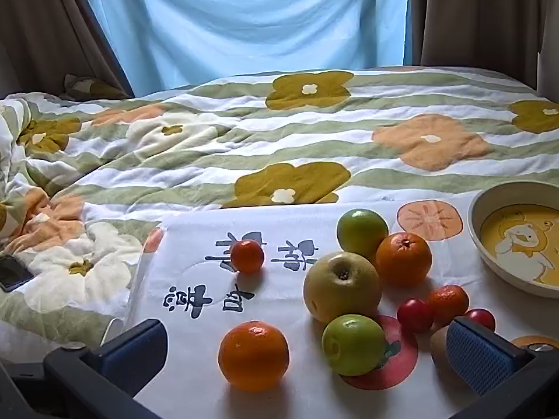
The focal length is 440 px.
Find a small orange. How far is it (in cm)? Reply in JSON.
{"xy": [254, 349], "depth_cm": 34.8}
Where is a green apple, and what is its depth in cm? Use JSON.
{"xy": [354, 339], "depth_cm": 35.3}
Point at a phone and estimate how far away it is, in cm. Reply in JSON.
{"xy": [7, 271], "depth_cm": 79.2}
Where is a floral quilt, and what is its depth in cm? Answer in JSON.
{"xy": [69, 186], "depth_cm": 105.2}
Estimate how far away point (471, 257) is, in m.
0.471
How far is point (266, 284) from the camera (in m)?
0.467
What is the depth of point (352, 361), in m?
0.351
